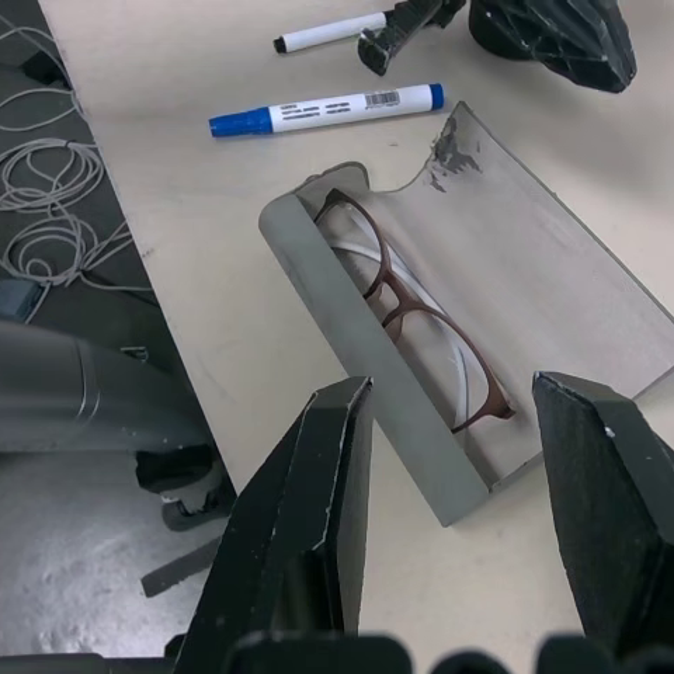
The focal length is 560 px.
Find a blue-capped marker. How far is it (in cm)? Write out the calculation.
Position in the image: (325, 108)
Opposite edges: (209, 129), (444, 95)
Span in the image = sqrt((444 - 209)^2 + (129 - 95)^2) = 237 px
Real span: about 12.1 cm
Depth = focal length * real span / span in the image = 560 * 12.1 / 237 = 28.6 cm
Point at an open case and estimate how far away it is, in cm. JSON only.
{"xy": [509, 309], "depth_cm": 23.7}
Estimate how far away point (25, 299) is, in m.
0.923
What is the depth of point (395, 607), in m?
0.192
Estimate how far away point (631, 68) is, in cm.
22.2
